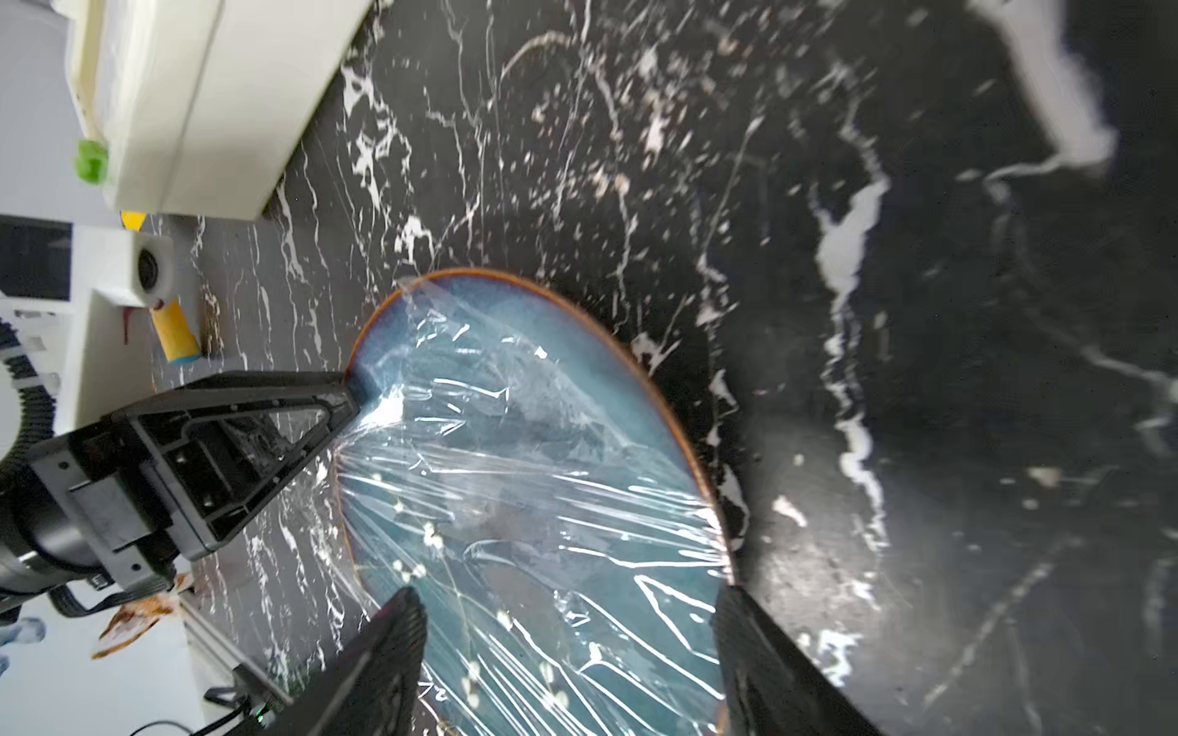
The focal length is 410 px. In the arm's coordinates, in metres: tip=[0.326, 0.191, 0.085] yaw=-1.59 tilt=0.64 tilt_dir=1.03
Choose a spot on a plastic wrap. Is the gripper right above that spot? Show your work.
Plastic wrap: pixel (517, 479)
Spot straight below the gripper: (654, 517)
Offset right in the image ≈ -0.062 m
Offset up in the image ≈ -0.003 m
Image right, in the arm's axes = (cos(yaw), sin(yaw)) = (cos(-1.59), sin(-1.59)) = (-0.019, -1.000)
Image up, in the arm's axes = (-sin(yaw), cos(yaw)) = (1.000, -0.019)
Move = offset right * image right + offset up * image up = -0.062 * (-0.019, -1.000) + (-0.003) * (1.000, -0.019) = (-0.002, 0.062) m
Goal = tip + move = (0.326, 0.191) + (-0.002, 0.062) = (0.324, 0.253) m
Length of the move = sqrt((-0.002)^2 + 0.062^2) = 0.062 m
Lined up (within 0.02 m)? 0.062 >= 0.02, so no
